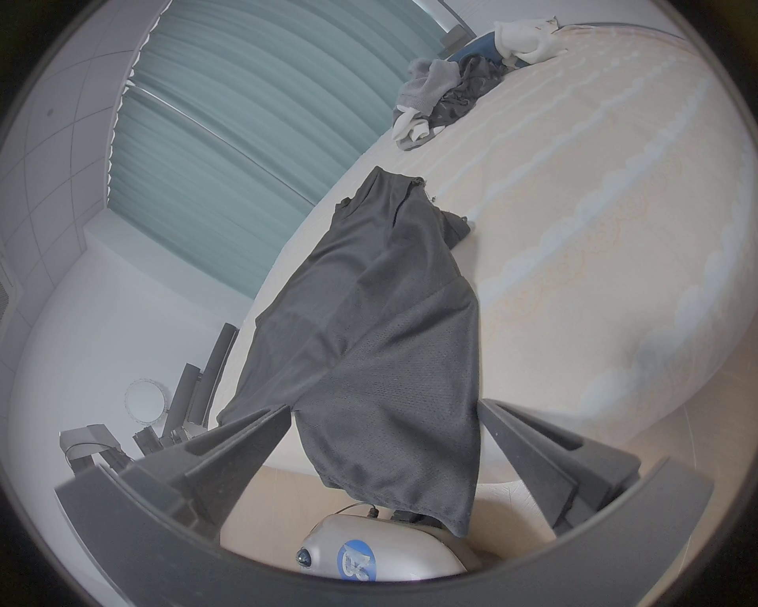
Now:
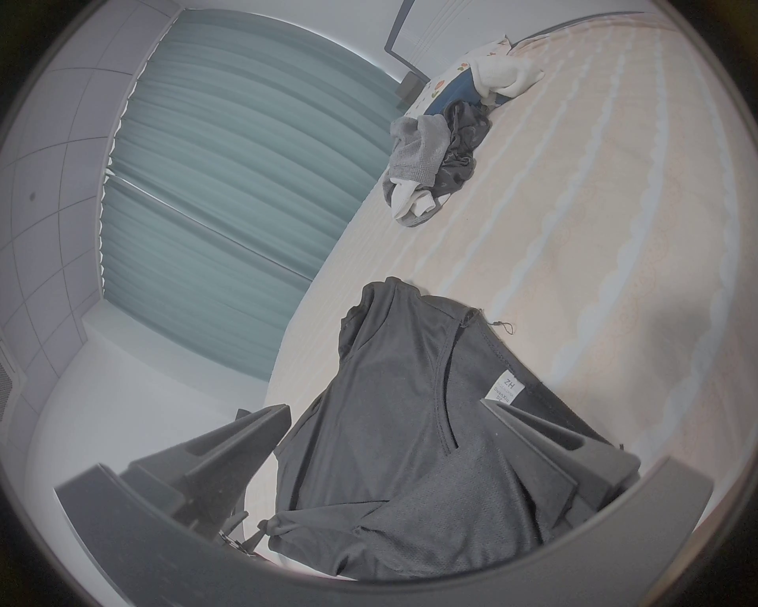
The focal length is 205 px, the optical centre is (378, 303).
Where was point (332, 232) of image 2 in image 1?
[342, 161]
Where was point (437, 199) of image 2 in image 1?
[432, 129]
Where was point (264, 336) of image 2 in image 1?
[260, 255]
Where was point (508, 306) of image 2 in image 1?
[446, 191]
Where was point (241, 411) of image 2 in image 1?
[227, 327]
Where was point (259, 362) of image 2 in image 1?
[250, 279]
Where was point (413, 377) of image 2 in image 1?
[367, 244]
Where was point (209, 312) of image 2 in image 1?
[209, 224]
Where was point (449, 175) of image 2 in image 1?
[445, 109]
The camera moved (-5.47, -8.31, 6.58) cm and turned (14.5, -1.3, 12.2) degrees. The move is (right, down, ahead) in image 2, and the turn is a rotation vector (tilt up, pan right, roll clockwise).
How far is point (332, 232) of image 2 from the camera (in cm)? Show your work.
In image 1: (342, 161)
Lens distortion: too large to triangulate
Depth by eye: about 160.2 cm
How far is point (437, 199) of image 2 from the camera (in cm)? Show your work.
In image 1: (432, 129)
Lens distortion: too large to triangulate
Depth by eye: about 32.8 cm
